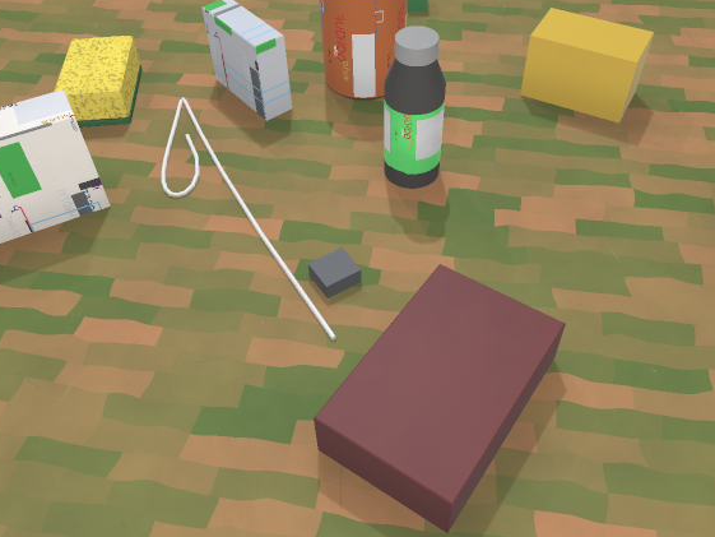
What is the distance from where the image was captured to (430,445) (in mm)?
368

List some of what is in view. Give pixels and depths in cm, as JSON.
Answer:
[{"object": "bottle", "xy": [413, 110], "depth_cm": 49.9}, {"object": "sponge", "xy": [101, 79], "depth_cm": 60.2}, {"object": "block", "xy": [585, 64], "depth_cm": 58.0}]

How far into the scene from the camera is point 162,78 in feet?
2.18

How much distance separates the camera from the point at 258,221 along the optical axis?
535 millimetres

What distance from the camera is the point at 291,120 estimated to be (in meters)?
0.62

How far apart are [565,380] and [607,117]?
273 millimetres

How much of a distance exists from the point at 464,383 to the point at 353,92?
0.33m

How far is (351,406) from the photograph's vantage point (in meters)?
0.38

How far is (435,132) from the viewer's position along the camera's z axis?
1.708 feet

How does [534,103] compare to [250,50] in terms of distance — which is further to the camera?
[534,103]

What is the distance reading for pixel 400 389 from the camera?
1.281ft

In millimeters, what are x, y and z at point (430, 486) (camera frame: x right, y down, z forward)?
(36, 109, 353)

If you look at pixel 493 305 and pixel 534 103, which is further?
pixel 534 103

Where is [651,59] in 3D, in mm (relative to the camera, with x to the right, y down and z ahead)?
(277, -197, 664)

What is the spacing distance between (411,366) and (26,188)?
12.17 inches

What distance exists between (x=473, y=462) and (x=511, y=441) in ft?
0.19

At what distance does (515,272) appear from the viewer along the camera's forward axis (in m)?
0.49

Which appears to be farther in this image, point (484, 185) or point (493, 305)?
point (484, 185)
